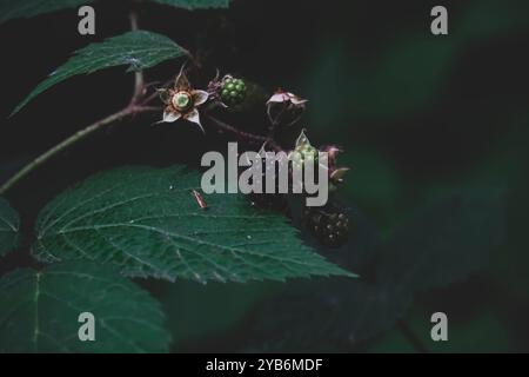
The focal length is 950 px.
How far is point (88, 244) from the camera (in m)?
0.254
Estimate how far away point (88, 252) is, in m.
0.250
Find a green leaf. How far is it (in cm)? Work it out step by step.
Pixel: (172, 230)
Edges: (42, 211), (350, 275)
Size in the image = sqrt((350 - 42)^2 + (275 - 211)^2) = 315 px
Physical size: about 8.4 cm
Depth = focal length * physical size / size in the image = 950 * 8.4 / 315 = 25.3 cm
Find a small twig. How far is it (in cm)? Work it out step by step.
Pixel: (246, 134)
Edges: (208, 118), (282, 149)
Size in the image = sqrt((282 - 208)^2 + (149 - 118)^2) = 80 px
Physical size: about 2.2 cm
Depth = focal length * physical size / size in the image = 950 * 2.2 / 80 = 26.1 cm
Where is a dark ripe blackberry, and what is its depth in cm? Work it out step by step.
Pixel: (328, 225)
Edges: (305, 210), (347, 238)
Size in the image = sqrt((347 - 305)^2 + (238 - 210)^2) = 50 px
Physical size: about 1.4 cm
Depth = focal length * physical size / size in the image = 950 * 1.4 / 50 = 26.6 cm
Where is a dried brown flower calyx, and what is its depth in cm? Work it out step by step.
Pixel: (182, 101)
Edges: (174, 83), (202, 131)
Size in the image = sqrt((202 - 174)^2 + (131 - 83)^2) = 56 px
Physical size: about 1.6 cm
Depth = focal length * physical size / size in the image = 950 * 1.6 / 56 = 27.1 cm
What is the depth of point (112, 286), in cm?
23.7
